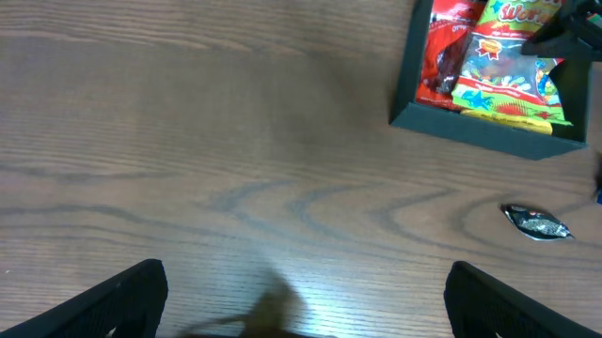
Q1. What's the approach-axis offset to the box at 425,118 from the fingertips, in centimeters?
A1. 28.0 centimeters

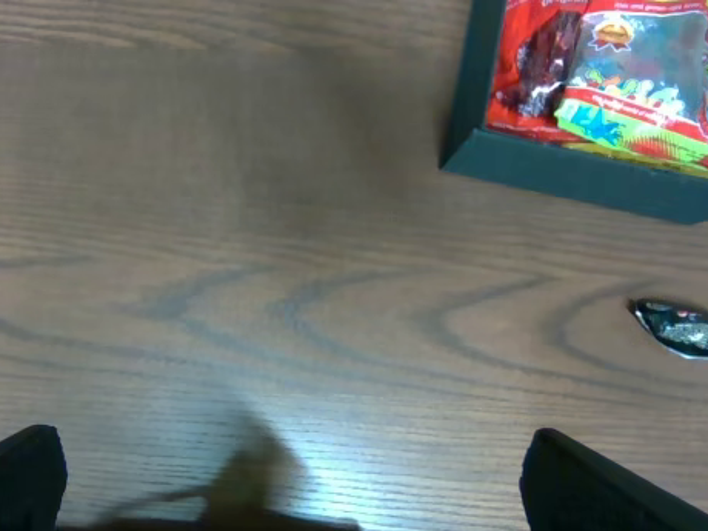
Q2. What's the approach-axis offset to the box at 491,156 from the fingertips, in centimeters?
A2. 28.3 centimeters

